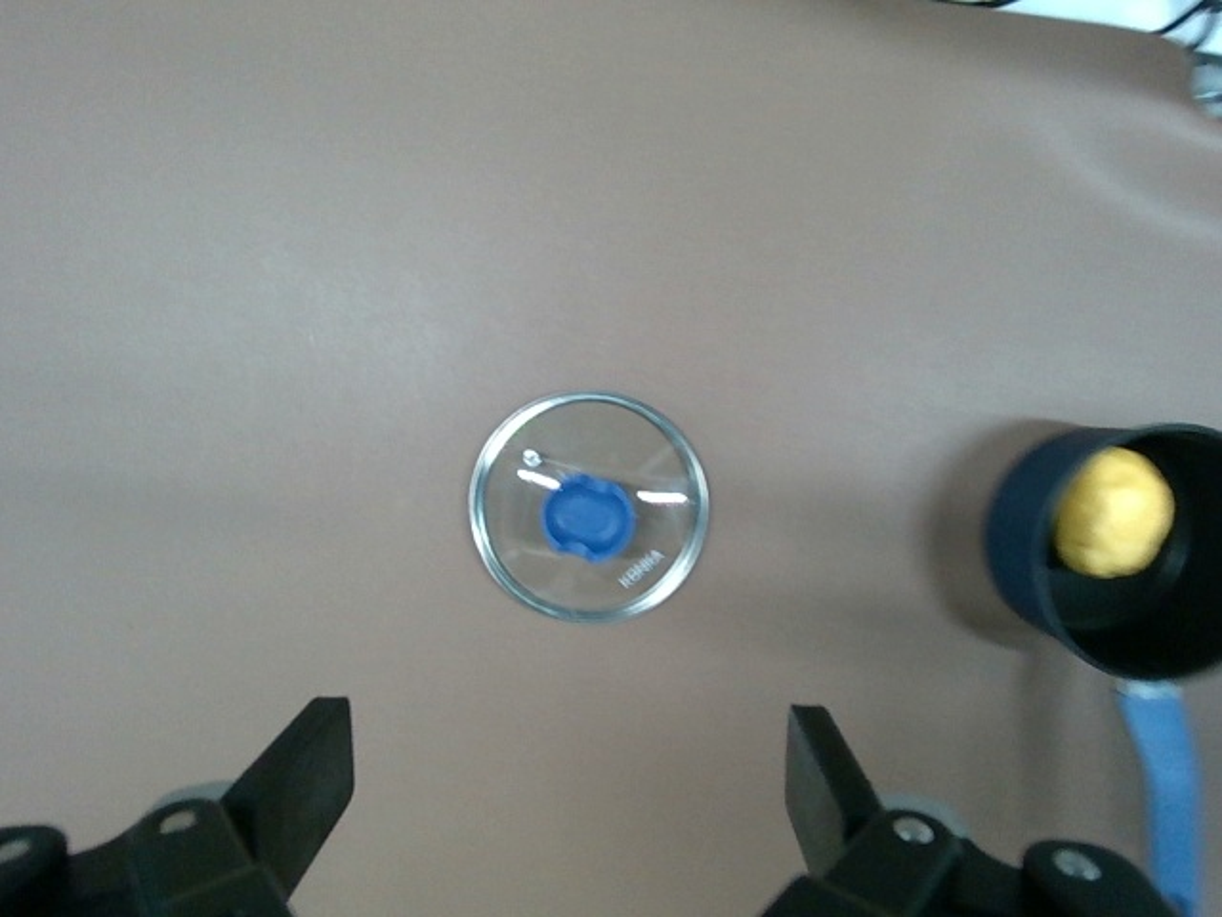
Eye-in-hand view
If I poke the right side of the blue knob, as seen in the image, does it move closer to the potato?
No
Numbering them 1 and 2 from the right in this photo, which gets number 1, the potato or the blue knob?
The potato
